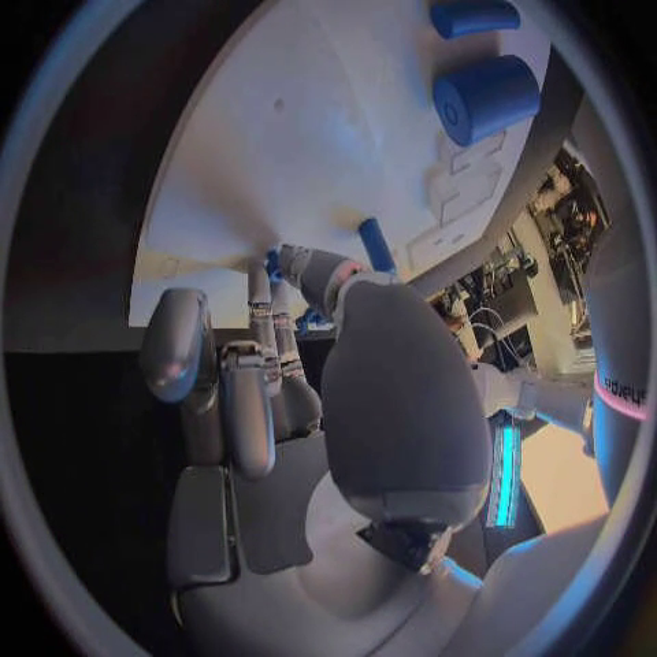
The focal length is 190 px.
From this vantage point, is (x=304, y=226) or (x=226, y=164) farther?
(x=304, y=226)

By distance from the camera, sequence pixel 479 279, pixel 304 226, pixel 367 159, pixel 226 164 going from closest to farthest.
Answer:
pixel 226 164, pixel 367 159, pixel 304 226, pixel 479 279

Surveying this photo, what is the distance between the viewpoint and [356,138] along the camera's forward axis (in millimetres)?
77

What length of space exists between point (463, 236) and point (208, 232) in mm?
330

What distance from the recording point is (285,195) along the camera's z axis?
3.69 inches

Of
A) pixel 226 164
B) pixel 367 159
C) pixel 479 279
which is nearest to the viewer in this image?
pixel 226 164

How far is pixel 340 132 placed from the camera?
0.07 m

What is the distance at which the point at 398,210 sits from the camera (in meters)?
0.14

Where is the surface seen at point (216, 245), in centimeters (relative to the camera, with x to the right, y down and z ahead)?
(-6.9, -4.2, 10.3)

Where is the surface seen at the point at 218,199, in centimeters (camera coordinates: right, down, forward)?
(-5.4, -5.3, 7.7)

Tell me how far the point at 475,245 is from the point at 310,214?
42.1 centimetres

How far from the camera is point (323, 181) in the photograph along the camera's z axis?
0.10m

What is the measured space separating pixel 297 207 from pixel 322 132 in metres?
0.04

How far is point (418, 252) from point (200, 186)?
0.25 m

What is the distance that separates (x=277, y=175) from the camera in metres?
0.08

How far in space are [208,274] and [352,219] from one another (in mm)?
117

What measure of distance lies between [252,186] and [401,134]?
8.7cm

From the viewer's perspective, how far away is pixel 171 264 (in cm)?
9.6

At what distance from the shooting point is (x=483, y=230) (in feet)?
0.83

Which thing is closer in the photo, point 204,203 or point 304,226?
point 204,203

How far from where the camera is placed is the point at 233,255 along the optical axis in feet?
0.39

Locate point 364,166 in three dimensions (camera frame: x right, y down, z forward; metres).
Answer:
(0.024, -0.078, 0.094)
